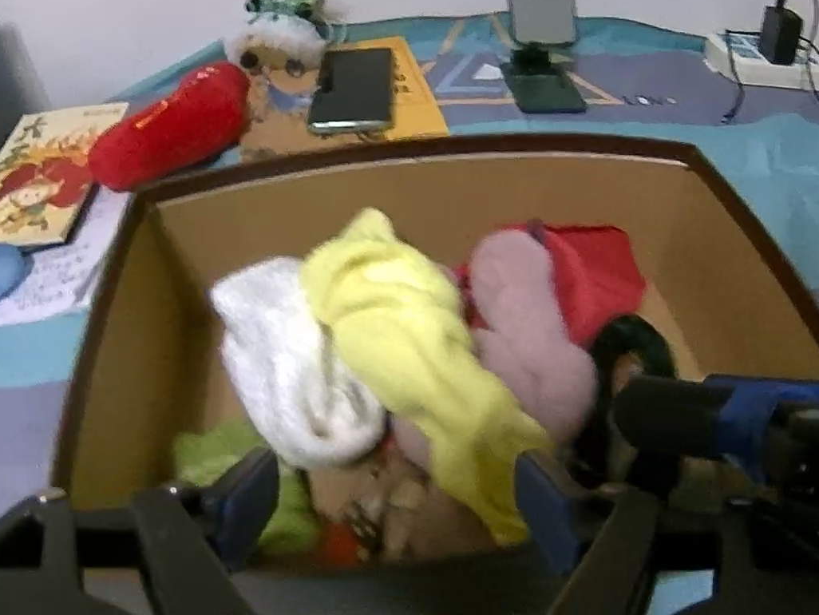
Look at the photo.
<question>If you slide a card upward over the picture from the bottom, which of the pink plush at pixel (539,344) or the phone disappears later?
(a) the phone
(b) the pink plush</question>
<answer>a</answer>
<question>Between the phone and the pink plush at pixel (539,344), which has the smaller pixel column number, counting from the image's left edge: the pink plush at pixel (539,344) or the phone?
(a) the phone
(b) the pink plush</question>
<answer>a</answer>
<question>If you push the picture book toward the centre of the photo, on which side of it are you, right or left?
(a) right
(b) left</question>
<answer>b</answer>
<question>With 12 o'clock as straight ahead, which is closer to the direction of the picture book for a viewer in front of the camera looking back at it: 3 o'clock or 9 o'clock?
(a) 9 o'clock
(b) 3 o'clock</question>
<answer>b</answer>
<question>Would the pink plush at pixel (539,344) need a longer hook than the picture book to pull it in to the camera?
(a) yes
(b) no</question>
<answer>b</answer>
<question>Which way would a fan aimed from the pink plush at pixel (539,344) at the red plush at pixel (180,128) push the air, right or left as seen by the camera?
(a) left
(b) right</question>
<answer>a</answer>
